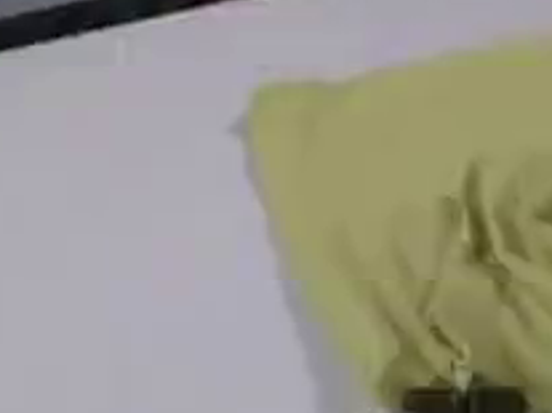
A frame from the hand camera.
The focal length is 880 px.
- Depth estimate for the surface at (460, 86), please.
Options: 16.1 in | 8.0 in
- 16.1 in
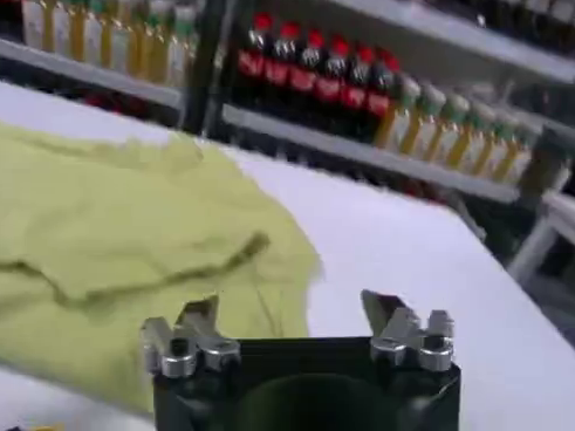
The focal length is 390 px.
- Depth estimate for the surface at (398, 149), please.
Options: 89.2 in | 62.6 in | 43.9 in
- 43.9 in
